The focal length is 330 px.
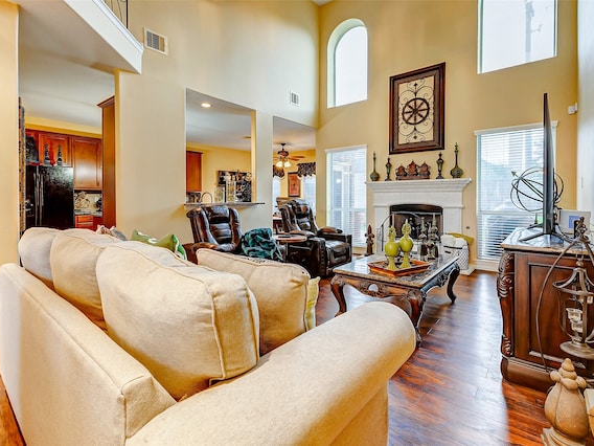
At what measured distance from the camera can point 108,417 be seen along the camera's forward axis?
2.28ft

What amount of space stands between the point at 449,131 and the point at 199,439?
6105 mm

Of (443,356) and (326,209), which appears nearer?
(443,356)

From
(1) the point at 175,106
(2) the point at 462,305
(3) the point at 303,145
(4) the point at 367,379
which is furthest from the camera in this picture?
(3) the point at 303,145

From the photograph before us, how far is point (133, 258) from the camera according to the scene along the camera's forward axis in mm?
975

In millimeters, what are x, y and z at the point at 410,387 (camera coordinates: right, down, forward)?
(696, 1009, 1989)

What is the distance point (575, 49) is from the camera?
176 inches

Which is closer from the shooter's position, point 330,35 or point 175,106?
point 175,106

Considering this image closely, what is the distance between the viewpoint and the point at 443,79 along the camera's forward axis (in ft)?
18.6

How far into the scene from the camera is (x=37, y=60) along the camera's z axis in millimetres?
3683

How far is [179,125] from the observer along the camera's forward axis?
182 inches

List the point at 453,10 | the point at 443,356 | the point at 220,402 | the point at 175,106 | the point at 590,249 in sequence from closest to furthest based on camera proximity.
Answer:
the point at 220,402 → the point at 590,249 → the point at 443,356 → the point at 175,106 → the point at 453,10

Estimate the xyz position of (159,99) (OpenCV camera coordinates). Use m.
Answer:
(-1.85, -1.65, 4.41)

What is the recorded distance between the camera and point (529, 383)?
6.45 feet

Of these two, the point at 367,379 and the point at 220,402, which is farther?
the point at 367,379

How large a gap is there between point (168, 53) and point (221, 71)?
872 millimetres

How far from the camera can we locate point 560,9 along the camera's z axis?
4.58 metres

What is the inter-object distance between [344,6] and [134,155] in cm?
557

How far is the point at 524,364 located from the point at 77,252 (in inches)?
97.7

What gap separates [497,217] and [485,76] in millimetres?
2286

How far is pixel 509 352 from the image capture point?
80.2 inches

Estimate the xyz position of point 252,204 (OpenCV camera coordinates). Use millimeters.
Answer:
(-760, -313, 5600)

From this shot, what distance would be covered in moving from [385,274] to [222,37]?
4.56m
